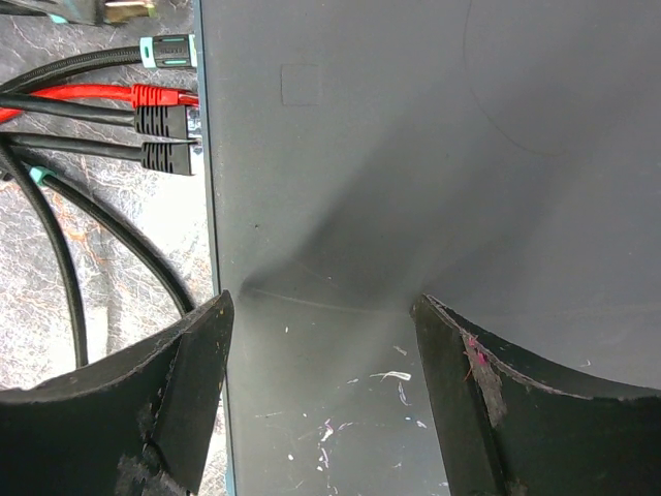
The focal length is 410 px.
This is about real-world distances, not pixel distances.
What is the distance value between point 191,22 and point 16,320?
0.193 metres

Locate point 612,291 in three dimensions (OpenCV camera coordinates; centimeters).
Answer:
(10.5, 1.6, 14.8)

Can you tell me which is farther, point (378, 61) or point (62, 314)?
point (62, 314)

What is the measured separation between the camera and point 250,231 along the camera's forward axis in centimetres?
15.3

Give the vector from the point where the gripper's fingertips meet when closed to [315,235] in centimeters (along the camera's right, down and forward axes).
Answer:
(-0.3, -2.6, 0.1)

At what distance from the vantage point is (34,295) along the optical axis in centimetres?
22.3

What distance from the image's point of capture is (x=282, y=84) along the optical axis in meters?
0.135

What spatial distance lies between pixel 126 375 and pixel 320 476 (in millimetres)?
142

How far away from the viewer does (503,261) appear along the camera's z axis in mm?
149

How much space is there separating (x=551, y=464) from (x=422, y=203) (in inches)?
3.73

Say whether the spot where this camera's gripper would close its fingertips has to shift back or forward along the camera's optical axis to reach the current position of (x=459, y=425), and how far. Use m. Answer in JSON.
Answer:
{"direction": "back", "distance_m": 0.046}

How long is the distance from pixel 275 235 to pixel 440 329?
2.71 inches

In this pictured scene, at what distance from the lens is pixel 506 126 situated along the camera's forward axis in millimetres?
135

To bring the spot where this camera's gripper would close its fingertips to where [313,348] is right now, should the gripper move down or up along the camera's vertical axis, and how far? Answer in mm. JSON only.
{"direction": "down", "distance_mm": 20}

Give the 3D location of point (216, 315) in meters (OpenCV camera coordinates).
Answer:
(-0.036, 0.021, 0.128)

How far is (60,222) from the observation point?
0.209 metres

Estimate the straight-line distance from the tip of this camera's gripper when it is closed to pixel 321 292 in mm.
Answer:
9

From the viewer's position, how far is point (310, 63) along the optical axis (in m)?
0.132

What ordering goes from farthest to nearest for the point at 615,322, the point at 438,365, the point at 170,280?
the point at 170,280 > the point at 615,322 > the point at 438,365

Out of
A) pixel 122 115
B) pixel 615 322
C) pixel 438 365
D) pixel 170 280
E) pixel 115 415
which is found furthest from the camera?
pixel 170 280

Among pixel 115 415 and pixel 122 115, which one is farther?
pixel 122 115

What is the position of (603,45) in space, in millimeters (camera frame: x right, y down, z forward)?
(86, -63, 124)

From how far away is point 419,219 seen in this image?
14.5 cm

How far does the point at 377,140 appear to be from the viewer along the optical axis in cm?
13.7

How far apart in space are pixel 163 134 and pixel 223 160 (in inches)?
1.29

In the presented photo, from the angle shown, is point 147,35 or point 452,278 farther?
point 147,35

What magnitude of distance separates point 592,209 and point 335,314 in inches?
3.94
